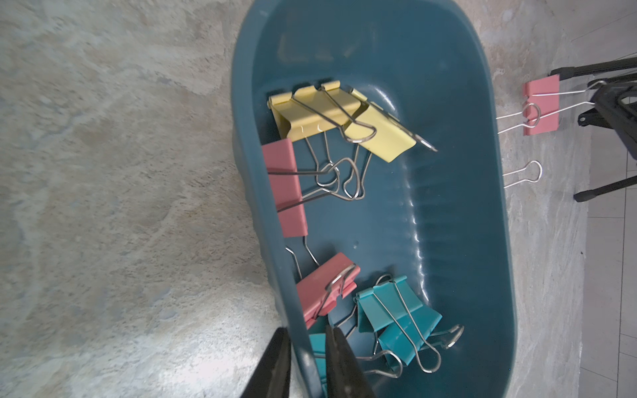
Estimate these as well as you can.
Q1. quick q: pixel [357, 221] under 0.08 m from the cam? (yes/no)
A1. No

Q2. quick q: pixel [166, 145] under 0.2 m from the cam? (yes/no)
A2. Yes

Q3. quick q: pixel [361, 27] under 0.22 m from the cam? (yes/no)
A3. Yes

Q4. quick q: pixel [71, 240] under 0.21 m from the cam? (yes/no)
A4. Yes

Q5. quick q: pixel [498, 149] under 0.1 m from the cam? (yes/no)
A5. No

